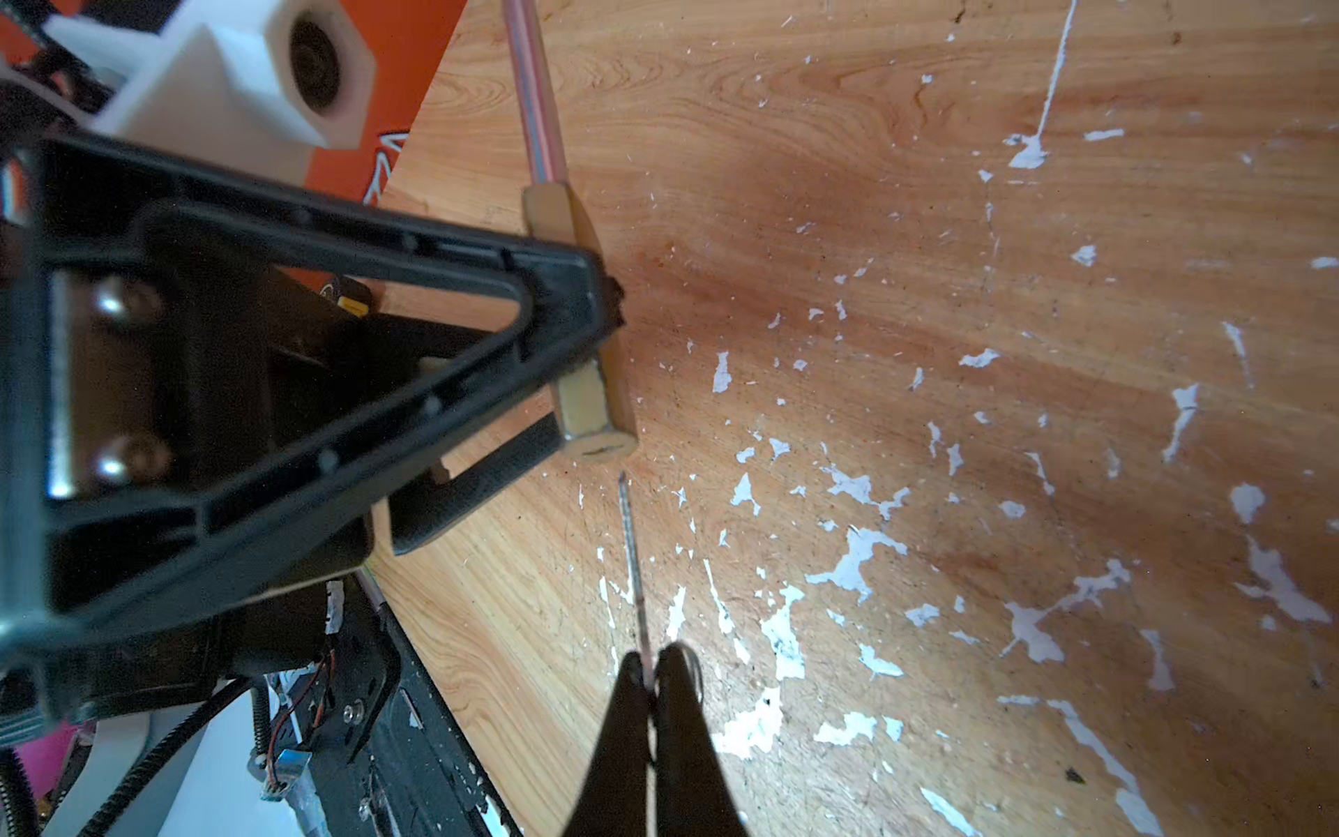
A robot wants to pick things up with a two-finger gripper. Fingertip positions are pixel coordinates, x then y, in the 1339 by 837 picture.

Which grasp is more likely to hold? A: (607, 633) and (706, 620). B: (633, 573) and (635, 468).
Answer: A

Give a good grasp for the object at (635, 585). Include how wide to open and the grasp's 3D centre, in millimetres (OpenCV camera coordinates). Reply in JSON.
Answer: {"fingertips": [[591, 552], [673, 497]], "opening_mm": 54, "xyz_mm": [-12, 56, 232]}

